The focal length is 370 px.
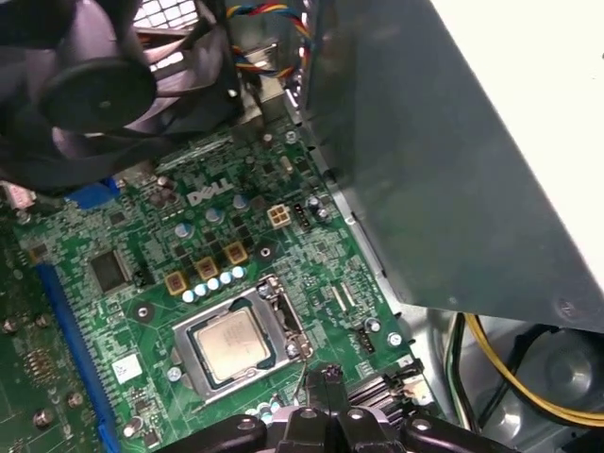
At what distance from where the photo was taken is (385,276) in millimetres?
226

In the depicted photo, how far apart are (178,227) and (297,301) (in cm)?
7.8

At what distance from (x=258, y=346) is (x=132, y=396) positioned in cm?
7.3

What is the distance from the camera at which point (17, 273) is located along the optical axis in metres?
0.179

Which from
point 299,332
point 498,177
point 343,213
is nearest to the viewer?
point 498,177

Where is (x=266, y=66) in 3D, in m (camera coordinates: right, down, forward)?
(-0.019, -0.089, 0.201)

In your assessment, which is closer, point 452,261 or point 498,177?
point 498,177

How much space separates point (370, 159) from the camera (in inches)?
6.47

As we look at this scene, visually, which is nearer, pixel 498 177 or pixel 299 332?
pixel 498 177

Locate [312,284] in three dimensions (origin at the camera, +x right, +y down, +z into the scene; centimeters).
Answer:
(0.6, 3.1, 21.4)

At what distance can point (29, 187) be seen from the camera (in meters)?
0.144

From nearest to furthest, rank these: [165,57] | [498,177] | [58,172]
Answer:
[498,177], [165,57], [58,172]

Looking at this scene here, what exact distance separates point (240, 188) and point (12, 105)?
0.117 metres

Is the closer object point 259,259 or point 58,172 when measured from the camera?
point 58,172

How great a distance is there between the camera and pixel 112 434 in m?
0.186

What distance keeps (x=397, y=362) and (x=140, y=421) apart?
0.143 metres

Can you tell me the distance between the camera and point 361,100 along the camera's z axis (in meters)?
0.145

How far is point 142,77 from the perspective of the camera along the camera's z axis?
0.120 metres

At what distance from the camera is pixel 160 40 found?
0.143 meters

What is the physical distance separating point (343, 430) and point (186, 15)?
0.519ft

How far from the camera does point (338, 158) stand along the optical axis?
210 mm

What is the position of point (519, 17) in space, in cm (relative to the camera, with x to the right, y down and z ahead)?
(4.9, -4.9, 8.4)

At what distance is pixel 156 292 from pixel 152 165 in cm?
7.2
